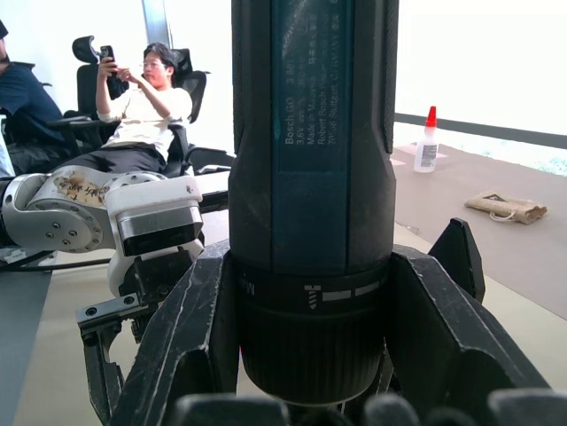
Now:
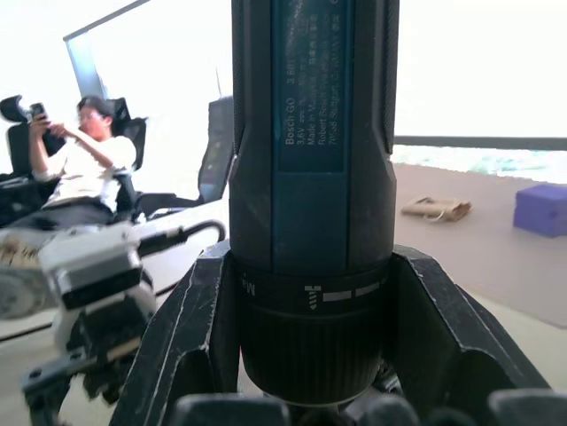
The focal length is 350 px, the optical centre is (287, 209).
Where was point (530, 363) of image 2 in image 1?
on the gripper
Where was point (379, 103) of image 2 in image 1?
on the gripper
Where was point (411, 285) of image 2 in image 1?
on the gripper
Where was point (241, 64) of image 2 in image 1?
on the gripper
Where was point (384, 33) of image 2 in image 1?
on the gripper
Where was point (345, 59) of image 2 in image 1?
on the gripper
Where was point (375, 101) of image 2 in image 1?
on the gripper
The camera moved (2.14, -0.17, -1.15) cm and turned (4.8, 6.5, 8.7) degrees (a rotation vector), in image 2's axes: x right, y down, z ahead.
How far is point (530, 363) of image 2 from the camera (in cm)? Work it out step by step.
In image 1: it moves with the camera, so can't triangulate
Estimated depth ~ 5.7 cm
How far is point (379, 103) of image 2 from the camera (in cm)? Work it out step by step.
In image 1: it moves with the camera, so can't triangulate
Estimated depth ~ 6.7 cm
